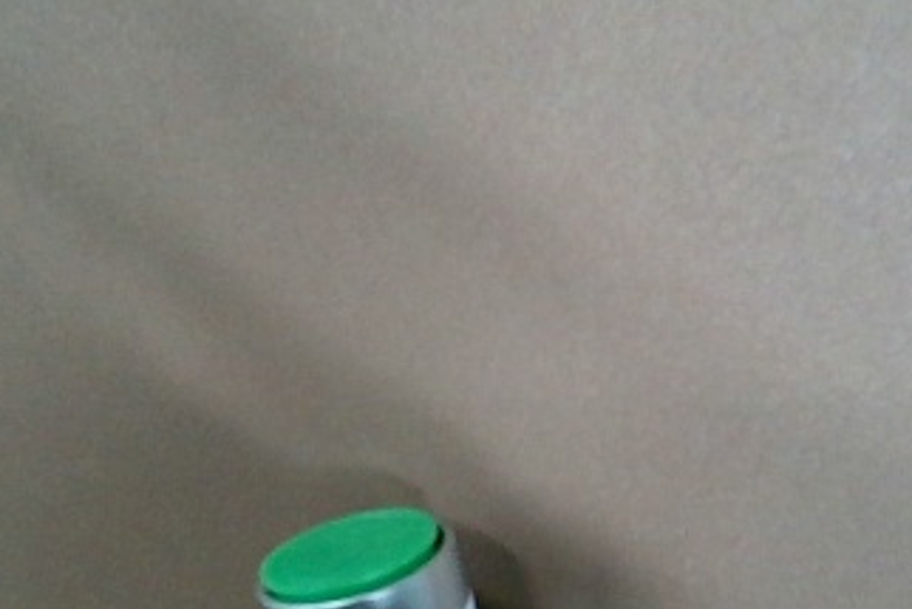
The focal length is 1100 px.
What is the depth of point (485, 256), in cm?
14.6
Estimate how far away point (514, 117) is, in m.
0.141
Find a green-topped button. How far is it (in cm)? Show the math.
Pixel: (349, 556)
Edge pixels: (262, 586), (439, 527)
Size in the image = sqrt((439 - 262)**2 + (586 - 527)**2) = 187 px
Physical size ~ 2.4 cm
Depth = focal length * physical size / size in the image = 1100 * 2.4 / 187 = 14.1 cm
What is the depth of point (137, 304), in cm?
15.2
